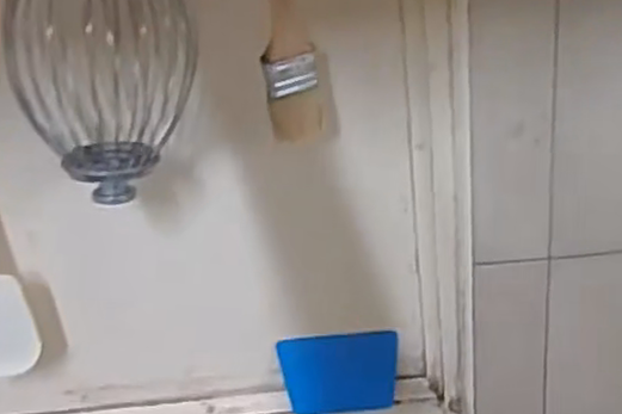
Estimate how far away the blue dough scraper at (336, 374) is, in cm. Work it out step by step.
Opposite edges: (281, 378), (397, 367)
Actual size: about 12.8 cm
Apparent size = sqrt((397 - 281)^2 + (378 - 367)^2) = 117 px
Focal length: about 800 px
Distance = focal length * actual size / apparent size = 800 * 12.8 / 117 = 87.5 cm
